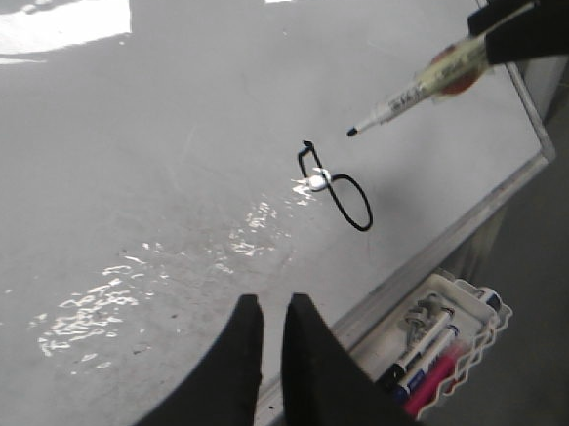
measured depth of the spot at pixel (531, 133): 58.9 cm
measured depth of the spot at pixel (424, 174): 43.2 cm
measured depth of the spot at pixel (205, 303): 27.3 cm
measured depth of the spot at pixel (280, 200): 32.2 cm
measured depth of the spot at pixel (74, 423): 22.1 cm
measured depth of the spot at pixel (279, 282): 30.8 cm
